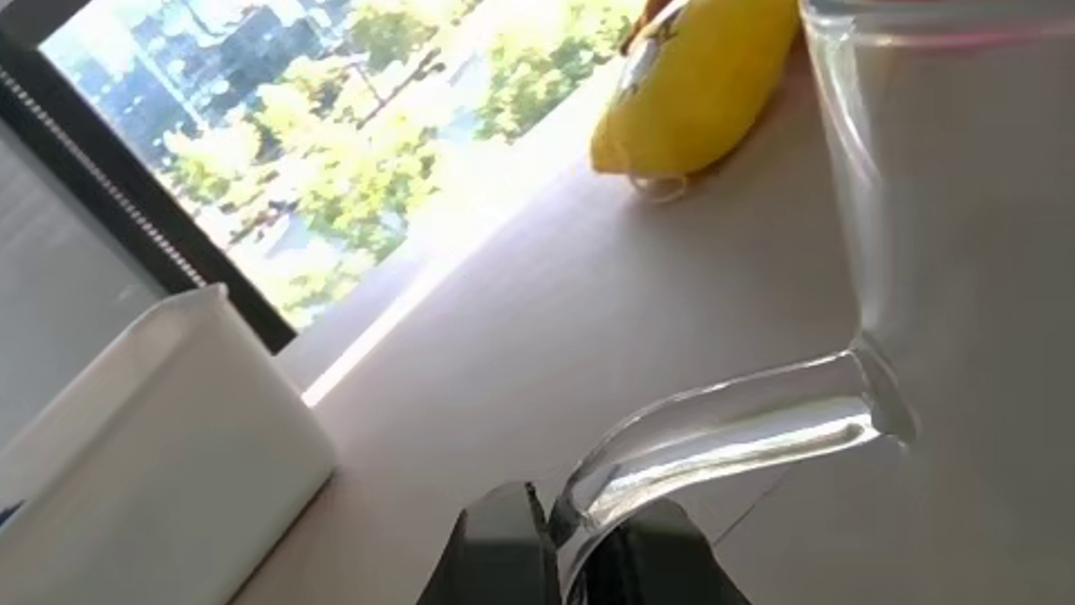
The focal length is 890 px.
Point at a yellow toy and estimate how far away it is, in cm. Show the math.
Position in the image: (704, 68)
Opposite edges: (635, 46), (764, 104)
Size in the image = √((764 − 635)² + (104 − 46)²) = 141 px
Real size ≈ 5.9 cm
Distance from the camera = focal length × real size / size in the image = 890 × 5.9 / 141 = 37.2 cm
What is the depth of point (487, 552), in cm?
7.7
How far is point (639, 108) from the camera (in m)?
0.36
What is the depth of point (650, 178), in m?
0.38
